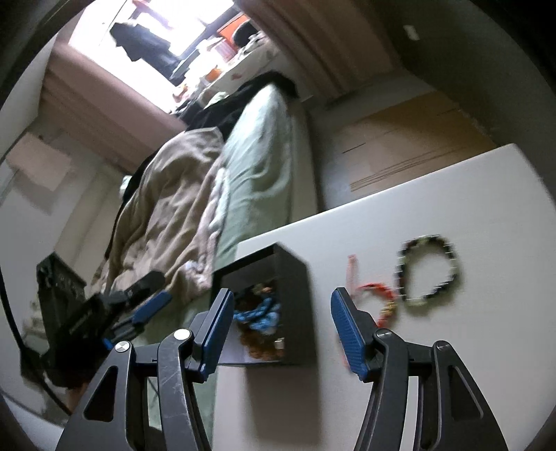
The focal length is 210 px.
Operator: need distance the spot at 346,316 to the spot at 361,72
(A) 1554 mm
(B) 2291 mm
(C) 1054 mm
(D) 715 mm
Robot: A
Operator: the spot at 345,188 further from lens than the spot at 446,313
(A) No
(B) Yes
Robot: B
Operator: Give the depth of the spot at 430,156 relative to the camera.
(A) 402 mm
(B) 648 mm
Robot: B
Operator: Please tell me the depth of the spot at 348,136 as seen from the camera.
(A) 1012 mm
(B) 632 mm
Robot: A
